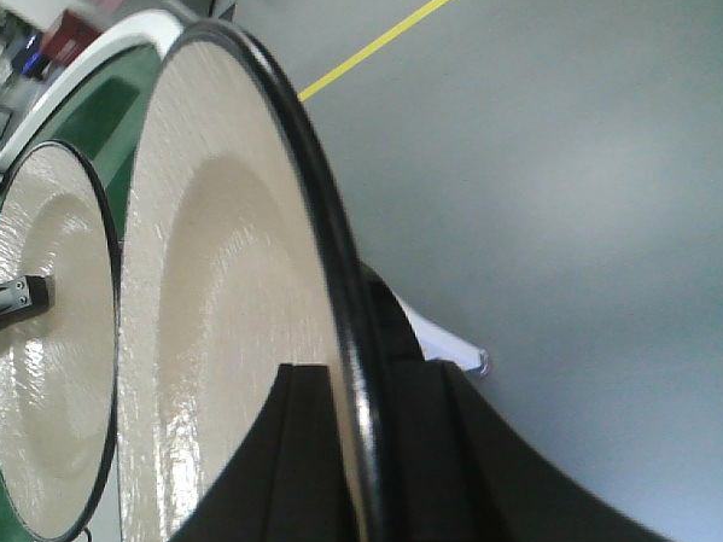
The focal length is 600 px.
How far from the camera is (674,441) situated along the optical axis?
1.06m

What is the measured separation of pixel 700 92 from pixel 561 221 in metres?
0.38

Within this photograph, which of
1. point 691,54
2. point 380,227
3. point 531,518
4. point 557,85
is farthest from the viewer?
point 380,227

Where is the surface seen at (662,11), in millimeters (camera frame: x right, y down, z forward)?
(681, -590, 1336)

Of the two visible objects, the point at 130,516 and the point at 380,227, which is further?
the point at 380,227

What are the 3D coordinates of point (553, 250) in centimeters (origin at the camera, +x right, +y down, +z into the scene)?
(42.5, -4.6, 131.8)

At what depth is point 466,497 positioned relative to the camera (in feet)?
0.25

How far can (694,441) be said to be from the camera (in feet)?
3.42

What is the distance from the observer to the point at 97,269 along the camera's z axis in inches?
14.31

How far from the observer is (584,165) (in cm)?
133.7

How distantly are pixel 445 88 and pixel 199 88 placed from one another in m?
1.62

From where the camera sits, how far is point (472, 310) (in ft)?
4.59

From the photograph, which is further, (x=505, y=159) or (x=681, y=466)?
(x=505, y=159)

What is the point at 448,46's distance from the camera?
5.736ft

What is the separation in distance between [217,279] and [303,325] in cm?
6.7

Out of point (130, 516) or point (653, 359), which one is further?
point (653, 359)

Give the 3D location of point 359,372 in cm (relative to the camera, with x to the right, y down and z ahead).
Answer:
(0.0, 1.5, 8.9)

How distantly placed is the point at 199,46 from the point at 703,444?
3.710 feet

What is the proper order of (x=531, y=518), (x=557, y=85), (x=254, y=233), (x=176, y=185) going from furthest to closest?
(x=557, y=85), (x=176, y=185), (x=254, y=233), (x=531, y=518)

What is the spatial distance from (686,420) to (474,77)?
1.02 metres

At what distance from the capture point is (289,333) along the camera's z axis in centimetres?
16.3

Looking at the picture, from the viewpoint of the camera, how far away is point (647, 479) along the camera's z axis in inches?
41.54

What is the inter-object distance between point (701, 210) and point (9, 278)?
3.807 feet
